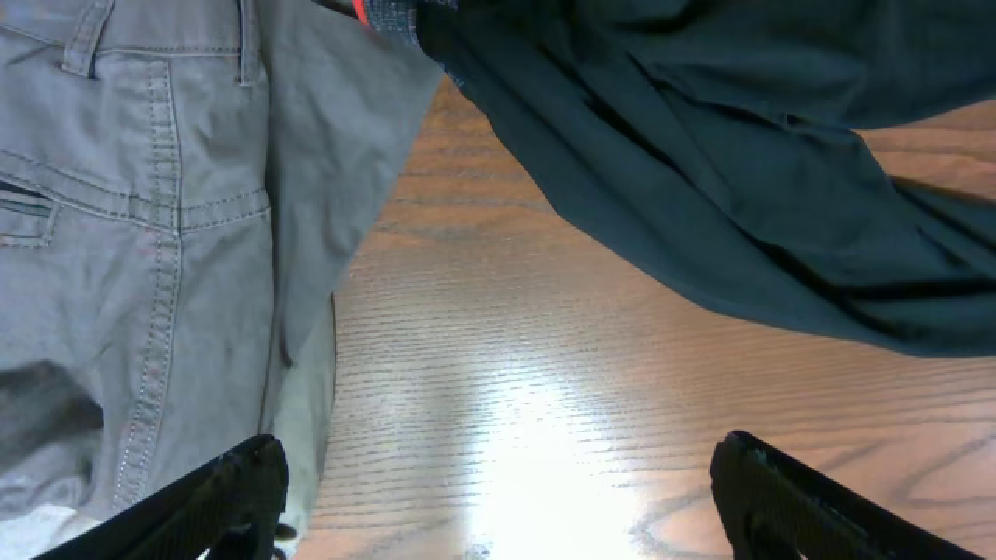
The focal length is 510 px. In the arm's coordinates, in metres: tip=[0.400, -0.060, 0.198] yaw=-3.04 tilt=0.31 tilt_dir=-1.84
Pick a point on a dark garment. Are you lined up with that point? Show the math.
Dark garment: at (673, 108)
Going straight down, the gripper lands at: (460, 278)
Offset right in the image ≈ 0.120 m
Offset up in the image ≈ 0.098 m
Image right, in the arm's axes = (cos(yaw), sin(yaw)) = (cos(-3.04), sin(-3.04)) = (-0.995, -0.101)
Image up, in the arm's axes = (-sin(yaw), cos(yaw)) = (0.101, -0.995)
Move = offset right * image right + offset up * image up = 0.120 * (-0.995, -0.101) + 0.098 * (0.101, -0.995) = (-0.110, -0.110) m
Goal = tip + move = (0.400, -0.060) + (-0.110, -0.110) = (0.290, -0.170) m
Length of the move = sqrt((-0.110)^2 + (-0.110)^2) = 0.156 m
Lined up (within 0.02 m)? 0.156 >= 0.02, so no
